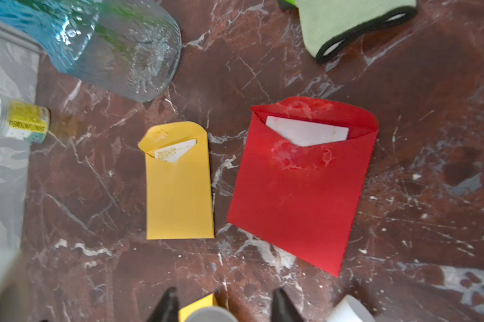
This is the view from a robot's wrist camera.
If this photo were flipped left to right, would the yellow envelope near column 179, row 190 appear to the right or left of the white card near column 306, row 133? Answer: right
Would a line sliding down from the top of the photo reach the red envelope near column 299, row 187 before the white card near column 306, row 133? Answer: no
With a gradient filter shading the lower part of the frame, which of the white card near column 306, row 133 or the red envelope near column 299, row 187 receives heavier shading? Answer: the red envelope
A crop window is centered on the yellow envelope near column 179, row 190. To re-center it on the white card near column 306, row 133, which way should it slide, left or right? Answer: right
